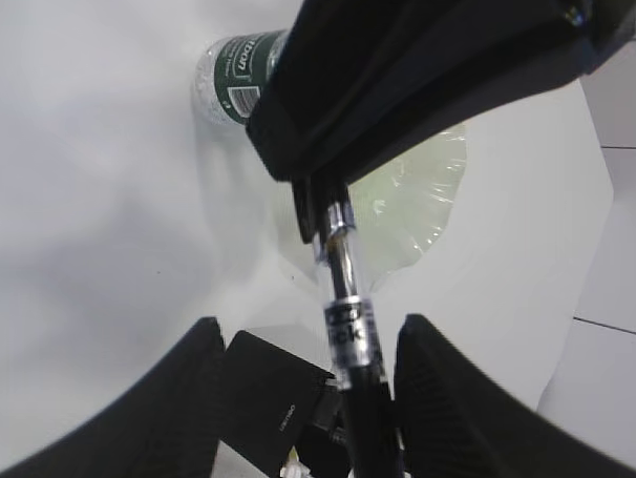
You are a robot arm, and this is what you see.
Q: How far is the spot at pixel x=496, y=206 located from the spot at pixel x=539, y=220? In inches, please. Format: JSON
A: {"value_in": 6.1}
Q: From this vantage point, how far off is the spot at pixel x=512, y=421? In inches, please. Format: JSON
A: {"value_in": 3.0}
Q: Could you estimate how far the spot at pixel x=496, y=206 is from the camera? In inches, please. Format: JSON
A: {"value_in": 28.4}
Q: Which is nearer in depth, the spot at pixel x=310, y=292 or the spot at pixel x=375, y=298? Format: JSON
A: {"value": "spot at pixel x=310, y=292"}
Q: What's the depth of the spot at pixel x=539, y=220 in this frame? In inches, please. Format: JSON
A: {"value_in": 32.8}
Q: Depth of the spot at pixel x=475, y=162 from the viewer? In inches, please. Format: JSON
A: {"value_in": 26.0}
